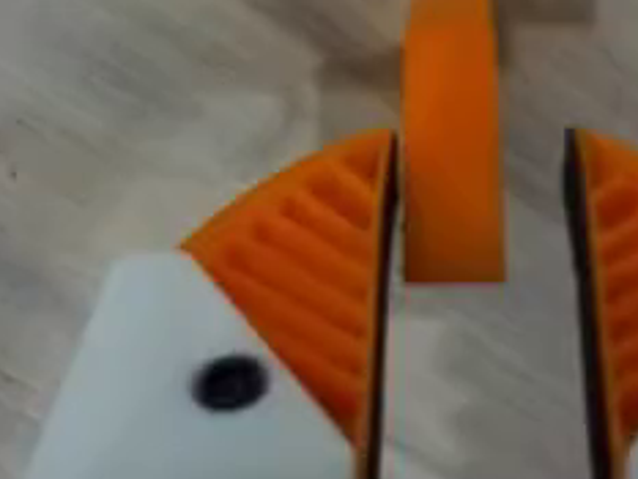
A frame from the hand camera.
[INFO] foreground pick, the wedge at (453, 168) vs the surface at (110, 247): The wedge at (453, 168).
[INFO] the surface at (264, 138) depth (from camera): 27.5 centimetres.
[INFO] camera range to the surface at (455, 9): 22.0 centimetres.
[INFO] range to the surface at (321, 110): 27.0 centimetres.
